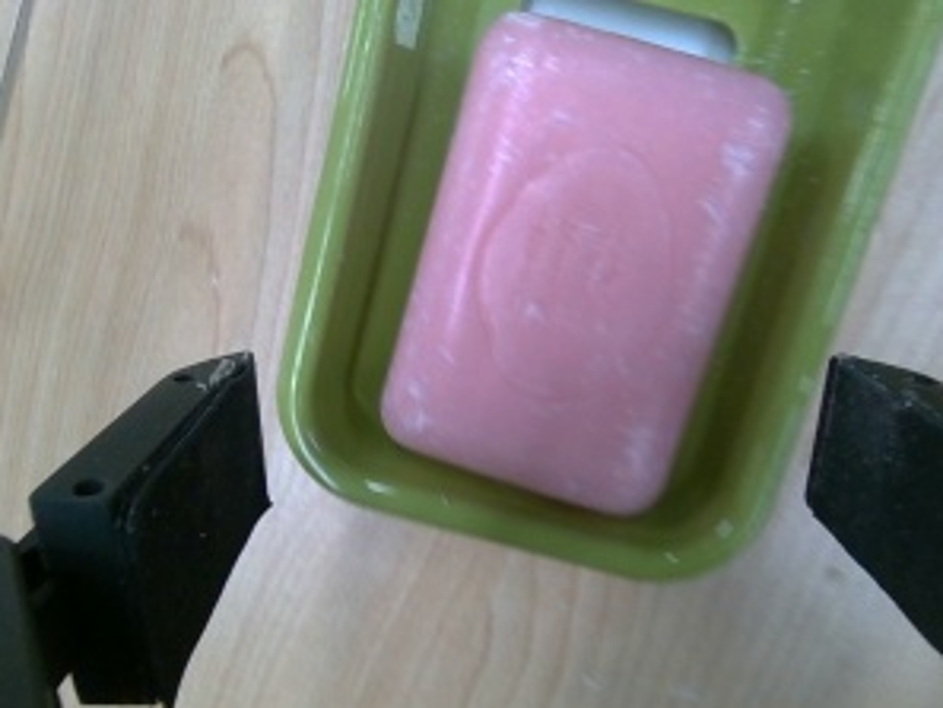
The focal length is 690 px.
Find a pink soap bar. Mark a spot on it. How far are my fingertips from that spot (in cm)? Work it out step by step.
Where the fingertips would meet: pixel (525, 427), depth: about 11.4 cm
Pink soap bar: pixel (617, 141), depth: about 10.5 cm
Forward = object depth - fingertip depth = 10.5 - 11.4 = -0.9 cm
Right of the fingertips: about 1.3 cm
Down from the fingertips: about -4.4 cm
Total distance = sqrt(forward^2 + right^2 + down^2) = sqrt((-0.9)^2 + 1.3^2 + (-4.4)^2) = 4.7 cm
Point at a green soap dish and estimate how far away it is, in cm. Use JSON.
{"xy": [842, 52], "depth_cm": 12.2}
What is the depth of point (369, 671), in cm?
17.2
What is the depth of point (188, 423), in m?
0.078
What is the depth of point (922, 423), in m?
0.080
